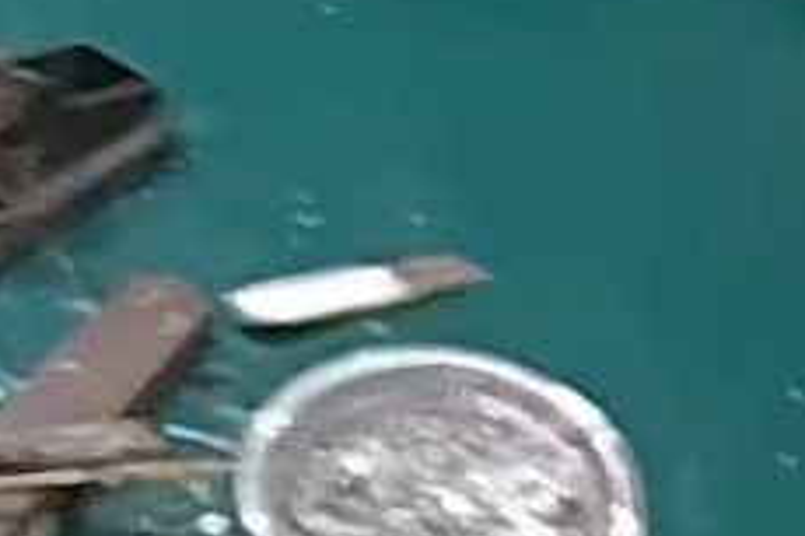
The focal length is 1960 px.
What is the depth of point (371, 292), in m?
0.776
